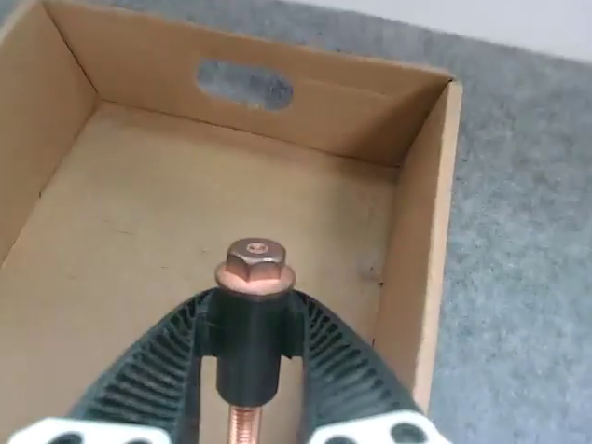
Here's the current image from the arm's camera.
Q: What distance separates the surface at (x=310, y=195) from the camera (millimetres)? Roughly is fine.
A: around 232 millimetres
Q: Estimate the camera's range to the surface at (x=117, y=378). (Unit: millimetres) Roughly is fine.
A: around 87 millimetres
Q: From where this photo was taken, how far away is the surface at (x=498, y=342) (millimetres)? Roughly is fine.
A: around 199 millimetres
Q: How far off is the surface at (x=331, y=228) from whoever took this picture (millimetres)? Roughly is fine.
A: around 224 millimetres
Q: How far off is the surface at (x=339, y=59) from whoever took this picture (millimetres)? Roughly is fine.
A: around 190 millimetres
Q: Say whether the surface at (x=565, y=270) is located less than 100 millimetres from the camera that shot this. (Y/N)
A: N
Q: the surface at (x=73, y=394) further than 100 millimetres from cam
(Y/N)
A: Y
